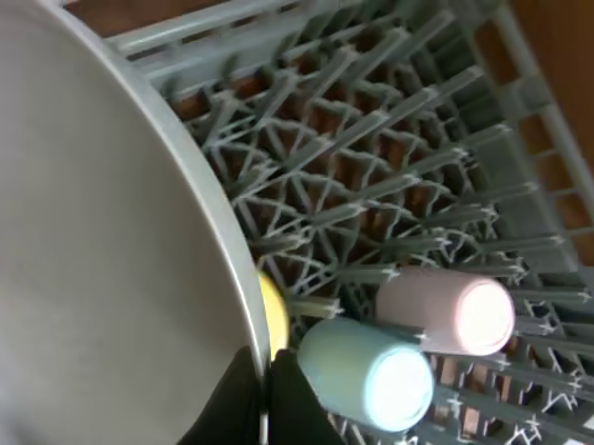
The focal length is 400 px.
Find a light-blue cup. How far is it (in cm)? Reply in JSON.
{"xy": [366, 371], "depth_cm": 25.6}
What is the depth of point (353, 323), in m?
0.32
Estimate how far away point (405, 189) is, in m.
0.40
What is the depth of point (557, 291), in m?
0.39
